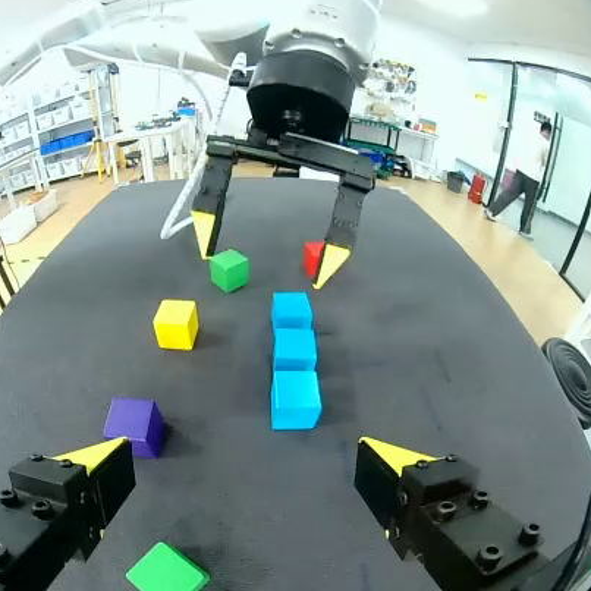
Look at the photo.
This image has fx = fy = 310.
the light-blue cube at <294, 399> breadth	3 cm
distance from camera to the blue cube at <294, 348>	23 cm
viewer distance to the purple cube at <134, 418>	18 cm
